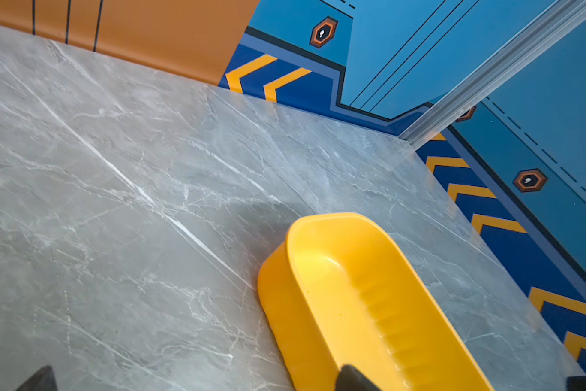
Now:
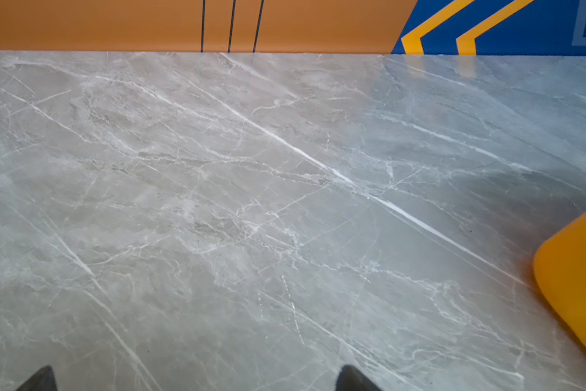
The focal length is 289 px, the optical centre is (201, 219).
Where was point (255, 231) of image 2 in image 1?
[46, 245]
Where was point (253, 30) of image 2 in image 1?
[93, 26]
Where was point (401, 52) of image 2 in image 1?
[225, 86]
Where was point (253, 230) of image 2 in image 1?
[45, 244]
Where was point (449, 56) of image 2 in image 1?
[256, 99]
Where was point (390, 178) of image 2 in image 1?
[184, 200]
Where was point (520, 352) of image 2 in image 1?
[235, 338]
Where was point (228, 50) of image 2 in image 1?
[65, 38]
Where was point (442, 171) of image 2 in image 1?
[225, 197]
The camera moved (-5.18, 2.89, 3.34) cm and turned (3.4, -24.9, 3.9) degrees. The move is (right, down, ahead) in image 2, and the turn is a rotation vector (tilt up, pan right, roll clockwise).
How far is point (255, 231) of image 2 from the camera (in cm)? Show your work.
Match in image 1: (46, 245)
Lens distortion: small
With the camera's turn undone = (46, 245) rotated by (-3.4, 24.9, -3.9) degrees = (186, 264)
Parallax in x = 186 − 255 = -69 px
Pixels from centre = 186 − 201 = -15 px
Depth = (focal length × move right − pixels from centre × move ahead) ÷ parallax = (289 × (-5.18) − (-15) × 3.34) ÷ (-69) = (-1497.02 − (-50.1)) ÷ (-69) = -1446.92 ÷ (-69) = 21.0 cm
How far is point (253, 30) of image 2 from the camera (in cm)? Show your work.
Match in image 1: (93, 26)
Lens distortion: small, but non-square pixels can throw off triangulation
Depth ≈ 38.2 cm
